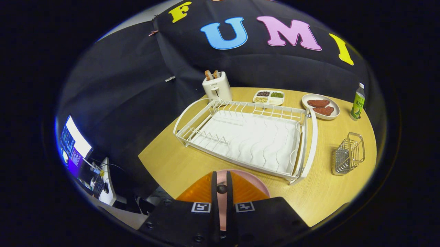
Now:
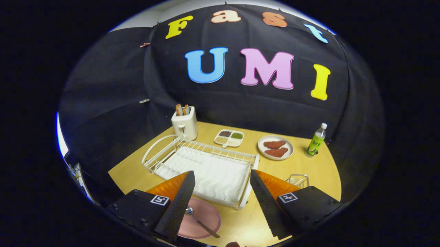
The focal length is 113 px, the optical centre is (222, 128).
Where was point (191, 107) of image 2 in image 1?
[222, 72]
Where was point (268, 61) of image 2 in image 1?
[288, 26]
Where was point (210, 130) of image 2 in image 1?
[245, 94]
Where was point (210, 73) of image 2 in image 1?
[234, 39]
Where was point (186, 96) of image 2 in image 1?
[213, 65]
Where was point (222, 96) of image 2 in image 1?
[253, 59]
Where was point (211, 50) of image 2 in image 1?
[226, 21]
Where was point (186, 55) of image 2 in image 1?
[202, 29]
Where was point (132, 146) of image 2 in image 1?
[164, 125]
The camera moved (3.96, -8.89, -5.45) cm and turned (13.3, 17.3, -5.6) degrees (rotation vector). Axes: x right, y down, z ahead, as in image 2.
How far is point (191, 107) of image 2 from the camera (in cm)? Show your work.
In image 1: (222, 72)
Lens distortion: too large to triangulate
Depth ≈ 71.6 cm
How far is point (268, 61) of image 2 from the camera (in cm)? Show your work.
In image 1: (288, 26)
Lens distortion: too large to triangulate
Depth ≈ 56.2 cm
